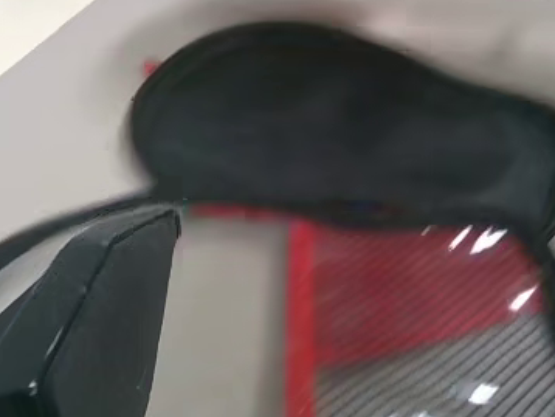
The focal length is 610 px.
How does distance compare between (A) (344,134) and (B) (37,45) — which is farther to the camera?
(B) (37,45)

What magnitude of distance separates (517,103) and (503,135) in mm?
31

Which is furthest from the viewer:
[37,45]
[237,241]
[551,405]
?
[37,45]

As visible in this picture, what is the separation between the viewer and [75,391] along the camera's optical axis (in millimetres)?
67

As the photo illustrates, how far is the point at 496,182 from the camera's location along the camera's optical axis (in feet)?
0.996

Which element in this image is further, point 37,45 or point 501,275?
point 37,45

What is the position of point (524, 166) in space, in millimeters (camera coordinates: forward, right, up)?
(307, 128, 21)

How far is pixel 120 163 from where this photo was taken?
36.8 centimetres

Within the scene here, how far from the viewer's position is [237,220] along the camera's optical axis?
31.8cm

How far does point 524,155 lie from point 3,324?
0.294 m

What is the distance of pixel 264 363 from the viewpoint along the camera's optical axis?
0.265 meters

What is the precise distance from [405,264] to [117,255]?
0.684 feet

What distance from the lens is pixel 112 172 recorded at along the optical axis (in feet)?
1.192

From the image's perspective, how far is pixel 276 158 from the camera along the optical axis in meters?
0.344

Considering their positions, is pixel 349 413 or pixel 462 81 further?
pixel 462 81

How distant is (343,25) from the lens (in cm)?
43.0

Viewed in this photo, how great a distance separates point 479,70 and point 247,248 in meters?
0.190

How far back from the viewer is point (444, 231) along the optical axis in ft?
0.923

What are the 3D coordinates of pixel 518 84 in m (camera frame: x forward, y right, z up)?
(0.358, 0.147, 0.075)

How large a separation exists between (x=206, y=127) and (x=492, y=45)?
0.628ft

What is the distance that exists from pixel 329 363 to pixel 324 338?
11mm

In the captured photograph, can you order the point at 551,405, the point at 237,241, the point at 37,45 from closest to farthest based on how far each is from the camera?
the point at 551,405 → the point at 237,241 → the point at 37,45

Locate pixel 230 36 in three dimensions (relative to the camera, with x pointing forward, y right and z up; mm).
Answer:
(435, -33, 123)
